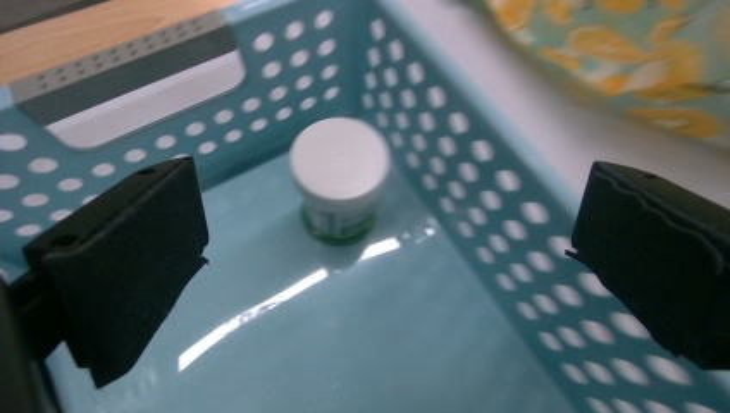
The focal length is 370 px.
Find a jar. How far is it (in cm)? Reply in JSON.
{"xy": [340, 172], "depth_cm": 15.0}
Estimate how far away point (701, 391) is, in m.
0.105
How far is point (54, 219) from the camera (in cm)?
17.4
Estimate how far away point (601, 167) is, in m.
0.074
